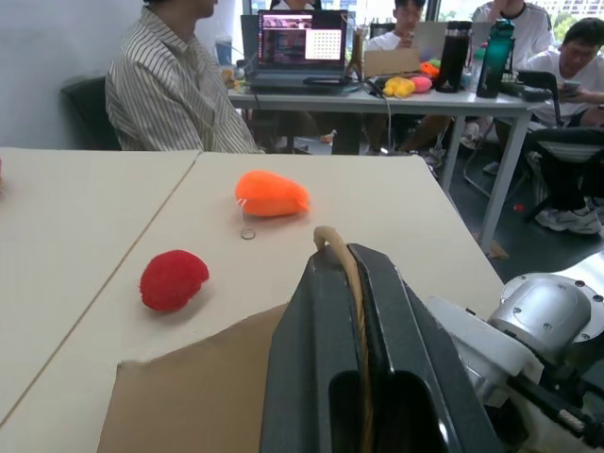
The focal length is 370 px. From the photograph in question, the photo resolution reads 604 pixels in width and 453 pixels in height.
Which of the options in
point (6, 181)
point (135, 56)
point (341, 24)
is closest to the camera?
point (6, 181)

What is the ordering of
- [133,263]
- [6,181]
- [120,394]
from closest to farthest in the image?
[120,394] < [133,263] < [6,181]

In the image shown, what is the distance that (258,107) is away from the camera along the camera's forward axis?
1.165 metres

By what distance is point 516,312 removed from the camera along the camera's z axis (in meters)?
0.217

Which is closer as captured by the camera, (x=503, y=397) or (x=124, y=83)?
(x=503, y=397)

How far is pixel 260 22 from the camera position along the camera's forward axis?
1.189 metres

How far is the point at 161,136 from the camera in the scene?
859mm

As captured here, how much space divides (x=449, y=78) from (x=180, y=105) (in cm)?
82.0

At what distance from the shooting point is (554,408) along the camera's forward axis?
6.74 inches

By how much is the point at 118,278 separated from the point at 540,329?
0.375 metres

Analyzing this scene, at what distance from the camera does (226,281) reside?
38.7cm

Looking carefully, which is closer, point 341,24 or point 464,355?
point 464,355

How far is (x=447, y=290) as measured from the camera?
38.1 cm

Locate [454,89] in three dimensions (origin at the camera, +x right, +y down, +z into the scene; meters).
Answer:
(0.482, -0.441, 1.169)

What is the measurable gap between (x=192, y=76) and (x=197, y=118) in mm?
95

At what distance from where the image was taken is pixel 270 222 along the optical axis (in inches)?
19.50

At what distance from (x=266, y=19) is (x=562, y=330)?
1251 mm

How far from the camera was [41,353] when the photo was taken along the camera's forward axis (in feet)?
0.992

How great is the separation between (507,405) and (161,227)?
16.50 inches

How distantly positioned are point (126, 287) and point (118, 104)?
629 millimetres

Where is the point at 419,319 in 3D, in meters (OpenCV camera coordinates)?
(0.021, 0.016, 0.066)

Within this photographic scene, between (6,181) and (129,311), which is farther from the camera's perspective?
(6,181)

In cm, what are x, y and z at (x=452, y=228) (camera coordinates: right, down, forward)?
(20.2, 0.1, 49.9)
